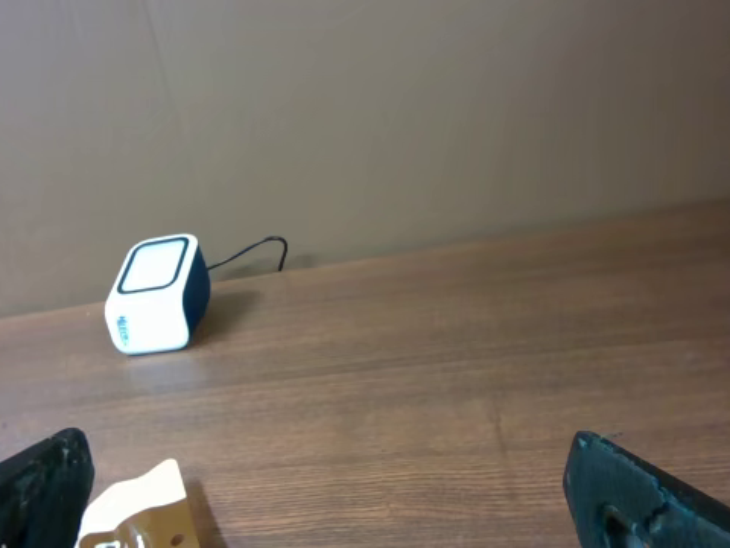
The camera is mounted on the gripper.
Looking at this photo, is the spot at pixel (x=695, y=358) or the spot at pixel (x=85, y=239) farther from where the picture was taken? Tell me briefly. The spot at pixel (x=85, y=239), I'd say.
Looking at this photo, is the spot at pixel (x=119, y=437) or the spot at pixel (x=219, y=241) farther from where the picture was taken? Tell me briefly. The spot at pixel (x=219, y=241), I'd say.
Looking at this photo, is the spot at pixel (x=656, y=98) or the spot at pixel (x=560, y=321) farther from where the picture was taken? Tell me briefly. The spot at pixel (x=656, y=98), I'd say.
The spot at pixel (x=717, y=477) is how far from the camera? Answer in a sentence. It's 28.8 centimetres away.
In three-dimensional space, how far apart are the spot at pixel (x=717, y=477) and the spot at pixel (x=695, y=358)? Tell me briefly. 11.1 centimetres or so.
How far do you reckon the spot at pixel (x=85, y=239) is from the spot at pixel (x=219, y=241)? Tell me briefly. Roughly 18.3 centimetres in a straight line.
